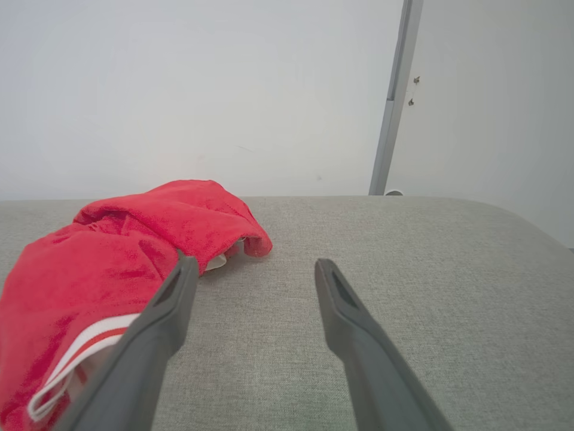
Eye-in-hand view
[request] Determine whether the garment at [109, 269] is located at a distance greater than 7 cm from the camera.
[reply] yes
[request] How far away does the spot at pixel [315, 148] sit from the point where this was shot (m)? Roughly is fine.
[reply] 0.53 m
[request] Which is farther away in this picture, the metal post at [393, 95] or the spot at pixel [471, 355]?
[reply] the metal post at [393, 95]
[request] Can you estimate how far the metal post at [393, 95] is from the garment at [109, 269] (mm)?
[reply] 513 mm
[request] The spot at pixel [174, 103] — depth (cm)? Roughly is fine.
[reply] 46 cm
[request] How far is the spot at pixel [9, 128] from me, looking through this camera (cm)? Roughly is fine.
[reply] 44 cm
